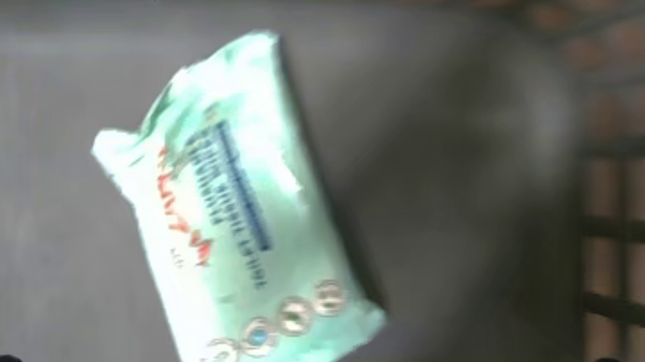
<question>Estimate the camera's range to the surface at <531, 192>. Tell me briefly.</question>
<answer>The surface at <531, 192> sits about 27.2 cm away.</answer>
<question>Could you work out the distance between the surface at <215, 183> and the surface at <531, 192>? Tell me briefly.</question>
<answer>~14.7 cm</answer>
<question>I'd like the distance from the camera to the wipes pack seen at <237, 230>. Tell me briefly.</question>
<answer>22.0 cm from the camera.</answer>
